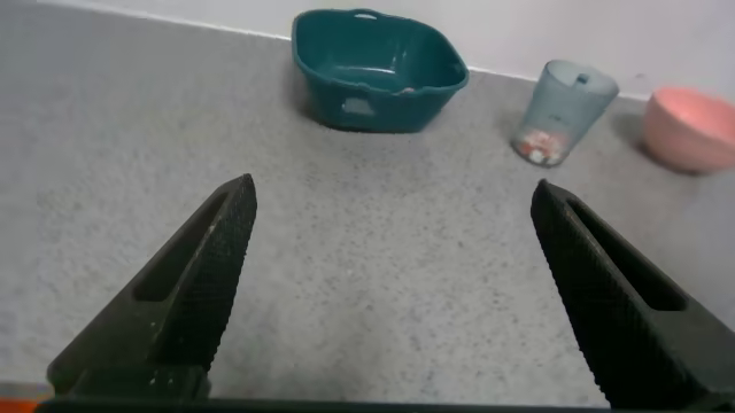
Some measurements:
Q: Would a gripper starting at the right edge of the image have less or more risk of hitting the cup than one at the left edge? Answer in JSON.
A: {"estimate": "more"}
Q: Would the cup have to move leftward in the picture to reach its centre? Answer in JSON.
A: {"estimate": "yes"}
